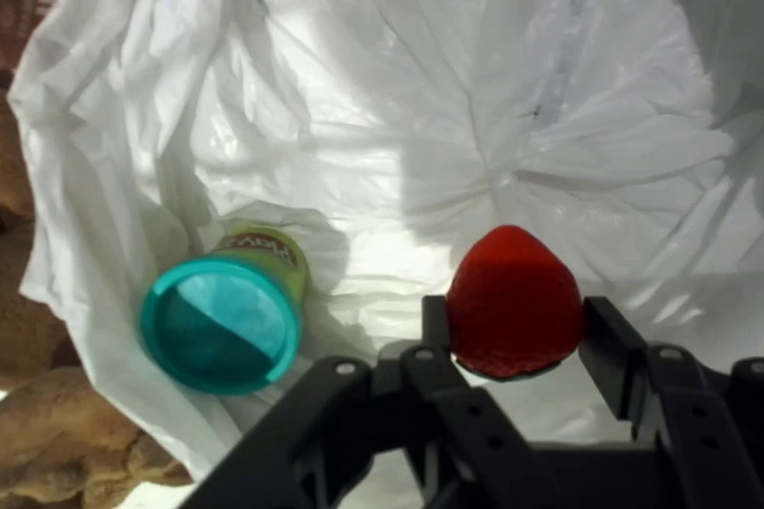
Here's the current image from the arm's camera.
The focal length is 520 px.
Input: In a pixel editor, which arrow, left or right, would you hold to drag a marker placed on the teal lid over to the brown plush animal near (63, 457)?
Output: Left
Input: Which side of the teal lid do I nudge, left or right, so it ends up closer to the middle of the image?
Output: Left
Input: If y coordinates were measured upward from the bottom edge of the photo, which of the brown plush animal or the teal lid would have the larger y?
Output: The teal lid
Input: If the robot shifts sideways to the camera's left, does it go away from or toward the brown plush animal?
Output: Toward
